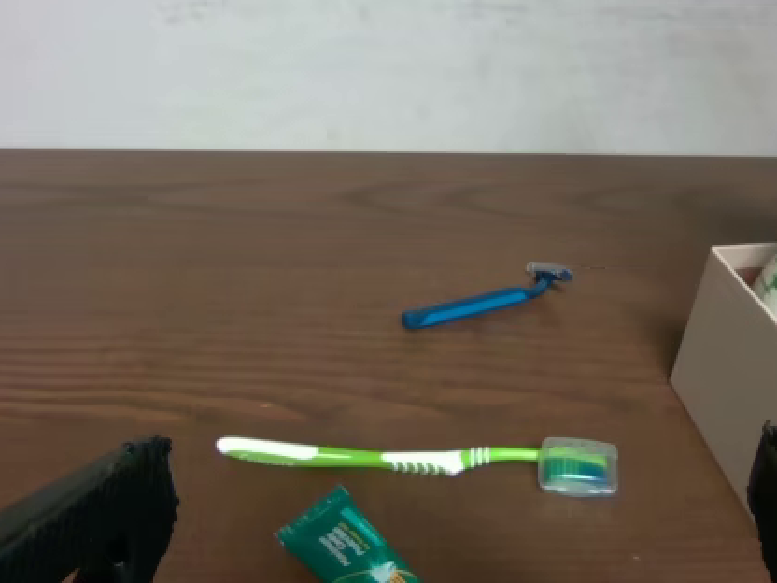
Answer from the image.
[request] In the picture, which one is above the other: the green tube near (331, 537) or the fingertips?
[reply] In the picture, the fingertips are above the green tube near (331, 537).
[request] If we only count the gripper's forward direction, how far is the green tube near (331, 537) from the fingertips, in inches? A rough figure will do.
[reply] 4 in.
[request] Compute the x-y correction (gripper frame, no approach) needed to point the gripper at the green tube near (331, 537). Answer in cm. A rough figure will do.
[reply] The gripper should go 5 cm left and 15 cm down.
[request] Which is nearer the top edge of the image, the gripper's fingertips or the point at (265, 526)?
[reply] The gripper's fingertips are nearer the top of the image than the point at (265, 526).
